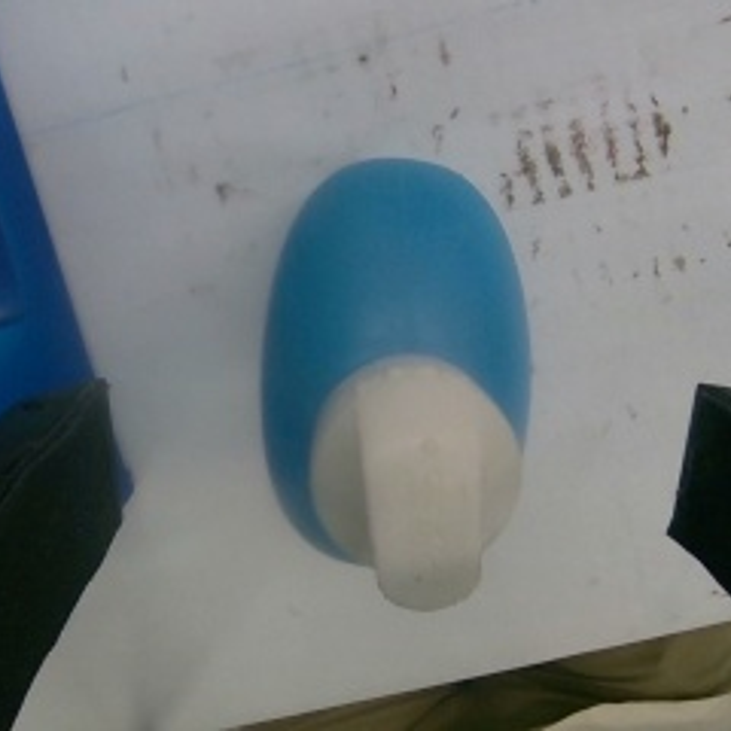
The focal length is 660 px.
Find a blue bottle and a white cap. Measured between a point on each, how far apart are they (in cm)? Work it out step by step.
Blue bottle: pixel (397, 342), depth ≈ 11.4 cm
White cap: pixel (415, 452), depth ≈ 9.5 cm
Offset across the image ≈ 1.6 cm
Depth offset = 11.4 − 9.5 = 1.9 cm
Distance = √(offset across the image² + depth offset²) = √(1.6² + 1.9²) = 2.5 cm
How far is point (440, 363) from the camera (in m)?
0.108
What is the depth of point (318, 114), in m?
0.265
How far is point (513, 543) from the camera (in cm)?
31.6
